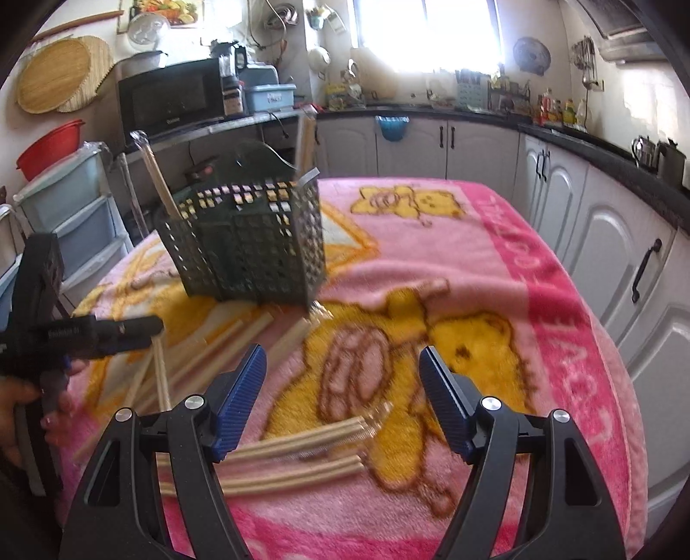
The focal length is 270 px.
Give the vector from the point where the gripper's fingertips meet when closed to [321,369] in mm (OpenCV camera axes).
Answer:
(-18, 33, 75)

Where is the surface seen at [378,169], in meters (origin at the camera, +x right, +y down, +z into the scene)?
(0.213, -0.674, 1.462)

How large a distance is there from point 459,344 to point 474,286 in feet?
0.226

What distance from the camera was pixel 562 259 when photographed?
0.599m

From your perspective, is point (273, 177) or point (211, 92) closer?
point (273, 177)

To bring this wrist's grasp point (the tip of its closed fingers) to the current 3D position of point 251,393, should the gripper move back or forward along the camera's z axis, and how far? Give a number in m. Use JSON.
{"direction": "back", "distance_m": 0.033}

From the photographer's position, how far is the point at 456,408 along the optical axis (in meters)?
0.075

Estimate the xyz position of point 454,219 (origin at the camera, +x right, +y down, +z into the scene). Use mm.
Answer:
(183, -104, 397)

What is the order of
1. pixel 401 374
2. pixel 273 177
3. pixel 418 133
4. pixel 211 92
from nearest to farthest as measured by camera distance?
pixel 401 374 < pixel 273 177 < pixel 211 92 < pixel 418 133

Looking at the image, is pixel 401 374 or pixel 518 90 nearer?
pixel 401 374

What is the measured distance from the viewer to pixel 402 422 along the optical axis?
161mm

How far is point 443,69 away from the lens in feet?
4.313

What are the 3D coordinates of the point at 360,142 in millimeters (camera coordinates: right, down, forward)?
(107, -823, 1394)

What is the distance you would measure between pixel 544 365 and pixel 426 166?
1.404 metres

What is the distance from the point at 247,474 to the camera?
131mm

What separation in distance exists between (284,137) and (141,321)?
1721 millimetres

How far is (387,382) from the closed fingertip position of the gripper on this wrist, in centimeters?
7.9

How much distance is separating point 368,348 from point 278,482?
12.9 cm

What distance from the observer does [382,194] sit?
507 mm

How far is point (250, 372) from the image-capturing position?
9.9cm

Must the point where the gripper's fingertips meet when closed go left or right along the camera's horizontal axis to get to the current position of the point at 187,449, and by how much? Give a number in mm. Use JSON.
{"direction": "left", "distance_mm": 44}

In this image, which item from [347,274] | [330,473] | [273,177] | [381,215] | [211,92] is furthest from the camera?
[211,92]

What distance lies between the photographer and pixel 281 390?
0.189m

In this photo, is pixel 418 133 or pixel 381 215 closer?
pixel 381 215

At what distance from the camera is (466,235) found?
0.353 meters

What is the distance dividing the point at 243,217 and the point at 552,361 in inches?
11.90

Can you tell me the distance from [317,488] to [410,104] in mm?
2105
